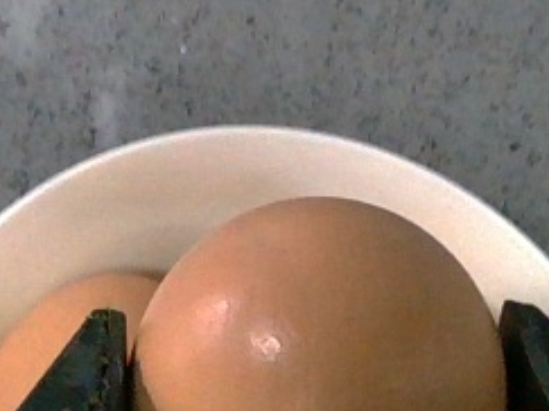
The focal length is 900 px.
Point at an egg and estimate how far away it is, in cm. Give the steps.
Pixel: (319, 357)
Edge pixels: (134, 396), (504, 396)
Size in pixels = 504 - 134 = 370 px
Actual size: about 3.7 cm
Distance from the camera = focal length * actual size / size in pixels = 900 * 3.7 / 370 = 9.0 cm
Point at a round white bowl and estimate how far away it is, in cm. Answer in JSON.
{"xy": [143, 199], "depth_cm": 16.4}
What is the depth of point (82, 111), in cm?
22.9
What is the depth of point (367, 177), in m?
0.162
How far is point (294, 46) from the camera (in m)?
0.243
